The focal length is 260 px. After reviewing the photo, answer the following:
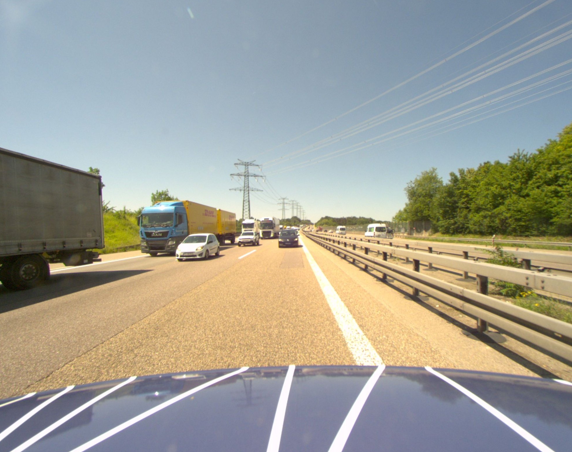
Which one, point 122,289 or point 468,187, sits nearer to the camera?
point 122,289

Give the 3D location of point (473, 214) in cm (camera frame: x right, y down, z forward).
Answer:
(2889, -168, 4010)

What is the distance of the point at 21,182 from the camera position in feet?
25.8

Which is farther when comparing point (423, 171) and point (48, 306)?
point (423, 171)

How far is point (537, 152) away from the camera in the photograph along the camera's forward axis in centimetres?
3517

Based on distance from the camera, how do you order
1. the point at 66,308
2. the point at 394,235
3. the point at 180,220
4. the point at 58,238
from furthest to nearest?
the point at 394,235 → the point at 180,220 → the point at 58,238 → the point at 66,308

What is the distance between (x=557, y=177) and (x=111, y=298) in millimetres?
43662

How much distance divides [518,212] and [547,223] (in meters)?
3.17

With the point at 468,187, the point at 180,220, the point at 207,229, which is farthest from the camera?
the point at 468,187

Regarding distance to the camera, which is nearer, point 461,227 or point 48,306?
point 48,306

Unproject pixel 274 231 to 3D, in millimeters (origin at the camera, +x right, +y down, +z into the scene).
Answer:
(-1954, 1015, 47166)

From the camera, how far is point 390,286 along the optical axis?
23.7ft

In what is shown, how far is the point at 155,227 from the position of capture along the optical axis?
694 inches

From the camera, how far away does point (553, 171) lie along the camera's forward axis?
30.1m

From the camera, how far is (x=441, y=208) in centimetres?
4714

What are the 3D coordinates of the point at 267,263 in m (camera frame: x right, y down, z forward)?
(-0.89, 1.89, 13.24)

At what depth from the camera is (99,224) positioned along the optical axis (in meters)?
10.8

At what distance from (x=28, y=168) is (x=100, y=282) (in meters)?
4.06

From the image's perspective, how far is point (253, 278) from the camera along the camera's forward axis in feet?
30.1

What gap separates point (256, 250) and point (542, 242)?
28.1 m

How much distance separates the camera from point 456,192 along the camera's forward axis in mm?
44121

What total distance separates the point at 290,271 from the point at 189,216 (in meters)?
12.2

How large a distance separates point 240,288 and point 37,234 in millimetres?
6393
